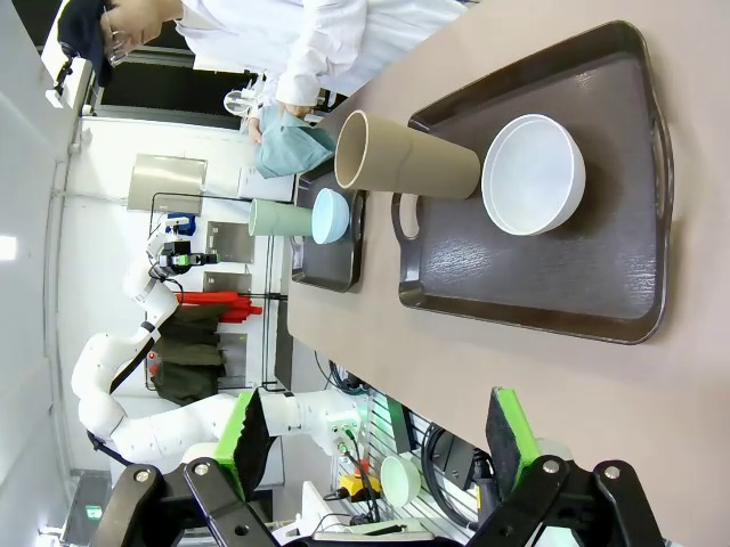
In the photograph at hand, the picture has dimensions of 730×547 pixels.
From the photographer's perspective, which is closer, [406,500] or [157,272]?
[406,500]

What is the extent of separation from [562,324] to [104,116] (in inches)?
188.15

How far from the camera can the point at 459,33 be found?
1.711 feet

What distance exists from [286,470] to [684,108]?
4.759m

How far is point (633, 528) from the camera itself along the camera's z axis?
0.068m

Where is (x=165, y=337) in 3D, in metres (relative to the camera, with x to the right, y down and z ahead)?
(-2.053, 0.574, 3.889)

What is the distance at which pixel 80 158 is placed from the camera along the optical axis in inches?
138.87

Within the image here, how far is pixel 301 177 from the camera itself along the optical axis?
3.571 feet

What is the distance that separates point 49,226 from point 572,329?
14.347 ft

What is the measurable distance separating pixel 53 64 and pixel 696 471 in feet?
16.259

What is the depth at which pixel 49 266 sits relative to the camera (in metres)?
3.242

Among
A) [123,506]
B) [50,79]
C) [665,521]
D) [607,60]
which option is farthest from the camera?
[50,79]

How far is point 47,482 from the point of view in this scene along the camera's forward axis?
293.4 cm

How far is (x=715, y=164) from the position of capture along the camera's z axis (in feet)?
0.753

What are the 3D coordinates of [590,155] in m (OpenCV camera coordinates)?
(0.212, -0.120, 0.340)

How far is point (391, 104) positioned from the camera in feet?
2.289

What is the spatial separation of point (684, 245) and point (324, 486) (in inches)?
138.70

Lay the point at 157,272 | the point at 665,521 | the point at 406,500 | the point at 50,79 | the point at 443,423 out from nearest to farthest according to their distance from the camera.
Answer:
the point at 665,521 → the point at 443,423 → the point at 406,500 → the point at 157,272 → the point at 50,79

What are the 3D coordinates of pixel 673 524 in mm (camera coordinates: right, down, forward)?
(256, 203, 232)

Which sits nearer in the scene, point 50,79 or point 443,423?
point 443,423

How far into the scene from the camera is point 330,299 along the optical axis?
916 millimetres

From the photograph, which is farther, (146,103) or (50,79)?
(146,103)

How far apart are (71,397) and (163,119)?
322.3 centimetres
